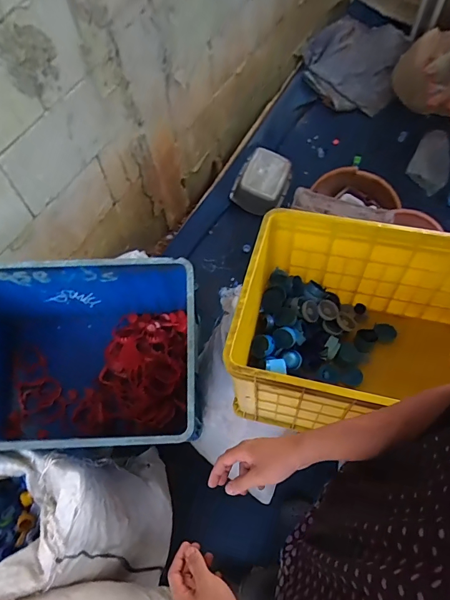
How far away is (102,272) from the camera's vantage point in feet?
3.24

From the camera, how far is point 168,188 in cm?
183.2

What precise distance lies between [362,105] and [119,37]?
1.43m

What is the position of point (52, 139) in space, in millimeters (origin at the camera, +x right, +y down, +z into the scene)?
(-480, -428, 1207)

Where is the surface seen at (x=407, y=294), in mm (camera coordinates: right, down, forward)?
(482, -3, 1048)

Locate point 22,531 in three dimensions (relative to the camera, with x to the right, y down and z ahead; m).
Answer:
(-0.451, 0.516, 0.807)

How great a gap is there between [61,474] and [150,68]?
1.27 m

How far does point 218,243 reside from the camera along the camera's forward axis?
1.91 meters

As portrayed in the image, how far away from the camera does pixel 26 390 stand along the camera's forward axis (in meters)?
1.19

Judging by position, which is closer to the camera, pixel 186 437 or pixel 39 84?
pixel 186 437

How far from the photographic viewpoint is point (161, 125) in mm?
1620

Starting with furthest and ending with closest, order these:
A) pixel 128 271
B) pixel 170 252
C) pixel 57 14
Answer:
pixel 170 252
pixel 57 14
pixel 128 271

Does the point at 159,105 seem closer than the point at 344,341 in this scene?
No

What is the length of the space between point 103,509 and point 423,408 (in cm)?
75.9

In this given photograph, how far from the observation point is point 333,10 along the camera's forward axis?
2.48 metres

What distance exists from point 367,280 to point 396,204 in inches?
41.82

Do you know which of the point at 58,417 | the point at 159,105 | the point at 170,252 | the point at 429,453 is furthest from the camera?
the point at 170,252

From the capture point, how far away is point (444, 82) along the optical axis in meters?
2.00

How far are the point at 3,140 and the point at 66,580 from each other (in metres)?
1.07

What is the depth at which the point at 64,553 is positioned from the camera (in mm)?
709

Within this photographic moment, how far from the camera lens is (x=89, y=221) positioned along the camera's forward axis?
4.780 feet

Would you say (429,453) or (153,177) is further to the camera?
(153,177)

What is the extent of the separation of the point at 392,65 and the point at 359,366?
6.536 ft
